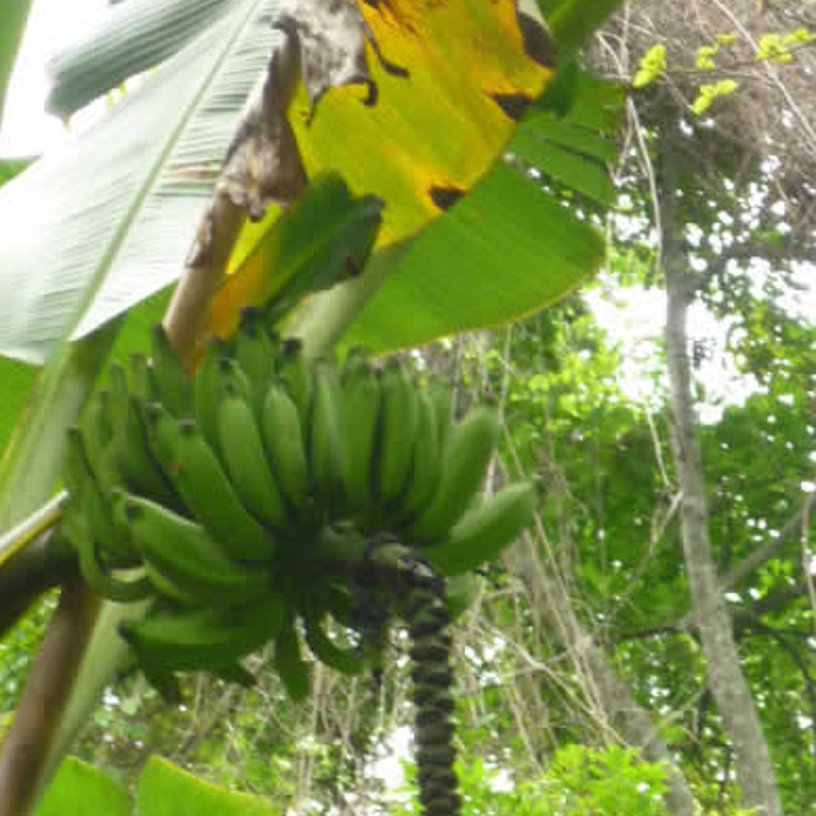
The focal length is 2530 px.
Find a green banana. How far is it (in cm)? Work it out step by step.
Pixel: (205, 634)
Opposite edges: (127, 642), (289, 619)
Size in the image = sqrt((289 - 127)**2 + (642 - 619)**2) = 164 px
Actual size ~ 12.2 cm
Depth = focal length * actual size / size in the image = 2530 * 12.2 / 164 = 188.2 cm
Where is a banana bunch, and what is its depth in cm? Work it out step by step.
Pixel: (272, 499)
Opposite edges: (62, 516), (528, 486)
Size in the image = sqrt((528 - 62)**2 + (516 - 486)**2) = 467 px
Actual size ~ 34.9 cm
Depth = focal length * actual size / size in the image = 2530 * 34.9 / 467 = 189.1 cm
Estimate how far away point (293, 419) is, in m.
1.845
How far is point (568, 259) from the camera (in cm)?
251.4
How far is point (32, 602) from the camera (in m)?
1.989
